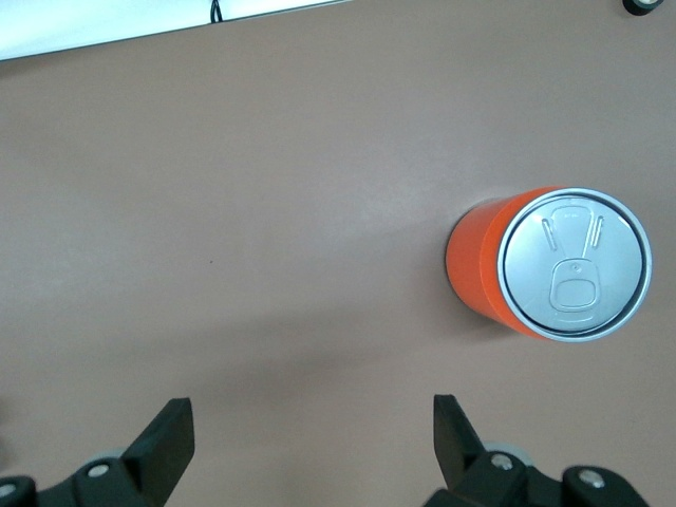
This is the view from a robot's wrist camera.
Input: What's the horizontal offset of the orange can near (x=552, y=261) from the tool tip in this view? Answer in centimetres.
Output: Right: 24.0 centimetres.
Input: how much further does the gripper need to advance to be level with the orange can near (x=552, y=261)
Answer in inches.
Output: 10.7 inches.
